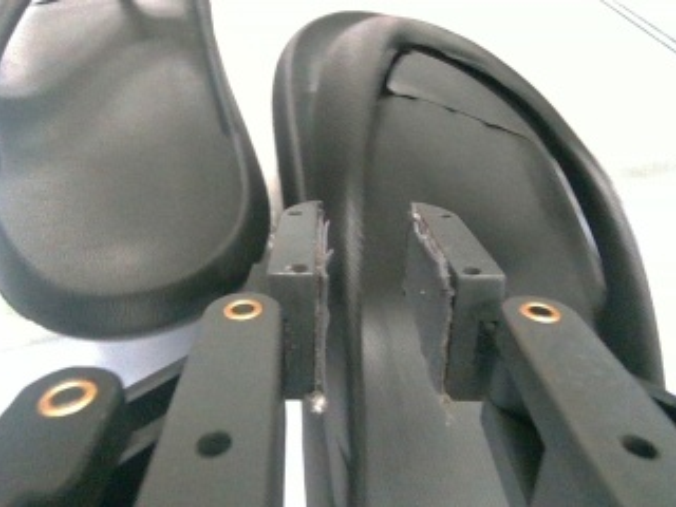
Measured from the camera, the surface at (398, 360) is 153 millimetres away.
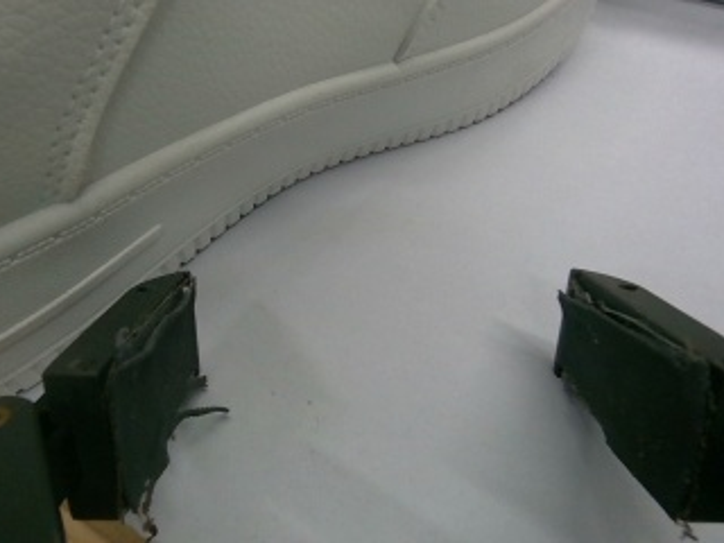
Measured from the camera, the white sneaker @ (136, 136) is 88 millimetres away.
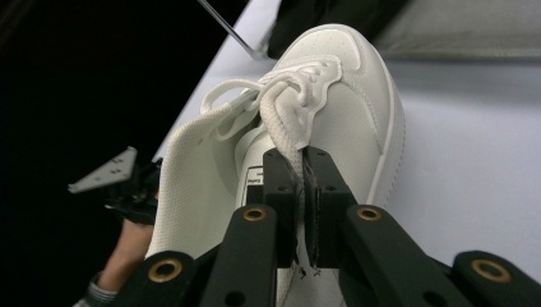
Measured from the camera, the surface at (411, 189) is 236 millimetres away.
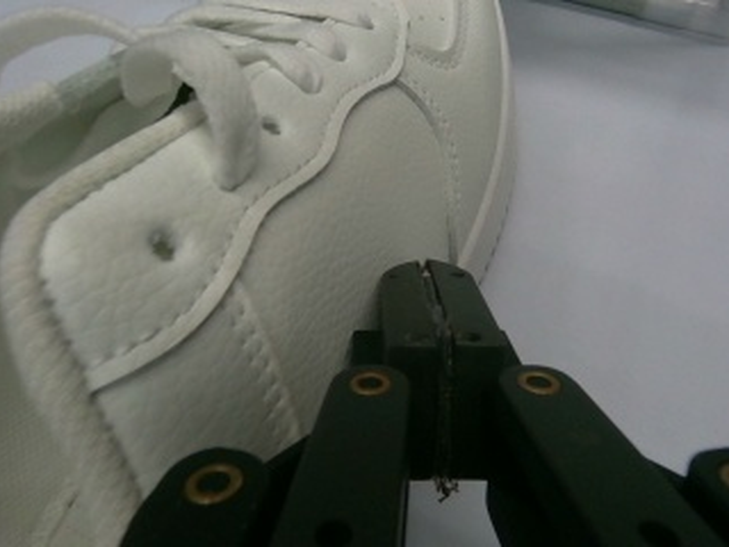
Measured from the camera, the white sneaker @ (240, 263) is 80 millimetres away.
